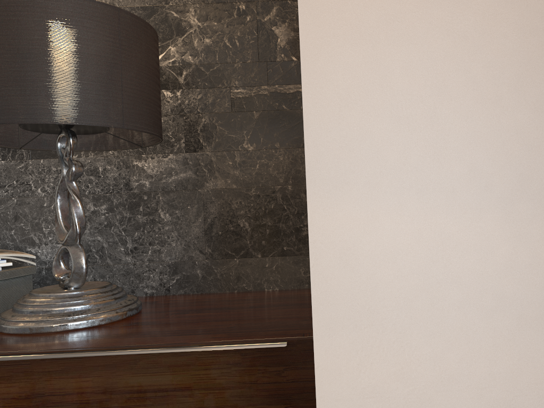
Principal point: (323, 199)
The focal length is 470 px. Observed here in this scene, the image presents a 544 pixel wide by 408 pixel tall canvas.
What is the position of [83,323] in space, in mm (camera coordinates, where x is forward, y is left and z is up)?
(1344, 691, -356)

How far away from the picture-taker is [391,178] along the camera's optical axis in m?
0.90

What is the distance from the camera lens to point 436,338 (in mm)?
904

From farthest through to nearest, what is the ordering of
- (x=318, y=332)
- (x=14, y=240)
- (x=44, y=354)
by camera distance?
(x=14, y=240)
(x=44, y=354)
(x=318, y=332)

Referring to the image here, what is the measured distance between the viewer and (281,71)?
186 cm

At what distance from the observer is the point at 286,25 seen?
186cm

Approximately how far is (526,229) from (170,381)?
89cm

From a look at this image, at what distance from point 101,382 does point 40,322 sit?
33 centimetres

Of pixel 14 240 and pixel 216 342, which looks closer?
pixel 216 342

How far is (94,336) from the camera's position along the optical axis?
49.4 inches

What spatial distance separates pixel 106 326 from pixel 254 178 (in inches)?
29.9

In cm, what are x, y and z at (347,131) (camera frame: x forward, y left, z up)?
(90, -5, 13)

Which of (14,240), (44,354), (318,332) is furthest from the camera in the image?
(14,240)

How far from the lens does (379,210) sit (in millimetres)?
898

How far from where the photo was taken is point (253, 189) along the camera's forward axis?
1851 millimetres

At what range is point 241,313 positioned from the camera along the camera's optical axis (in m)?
1.45

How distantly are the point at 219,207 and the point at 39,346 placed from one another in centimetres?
81

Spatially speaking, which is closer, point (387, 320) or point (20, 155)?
point (387, 320)

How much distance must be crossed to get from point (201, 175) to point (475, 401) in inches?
51.8

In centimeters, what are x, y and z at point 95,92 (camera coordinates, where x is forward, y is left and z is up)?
(131, 64, 30)

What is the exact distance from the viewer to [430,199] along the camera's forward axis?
908 millimetres

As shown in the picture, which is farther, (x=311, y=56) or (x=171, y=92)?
(x=171, y=92)

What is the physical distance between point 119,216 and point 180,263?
30cm
